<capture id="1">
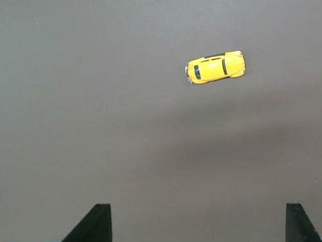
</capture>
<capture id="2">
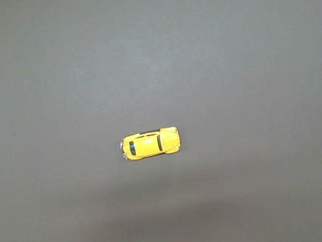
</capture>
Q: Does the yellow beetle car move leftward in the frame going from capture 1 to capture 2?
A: yes
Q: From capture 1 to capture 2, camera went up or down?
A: up
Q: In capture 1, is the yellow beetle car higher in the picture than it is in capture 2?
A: yes
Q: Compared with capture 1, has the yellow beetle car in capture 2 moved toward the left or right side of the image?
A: left
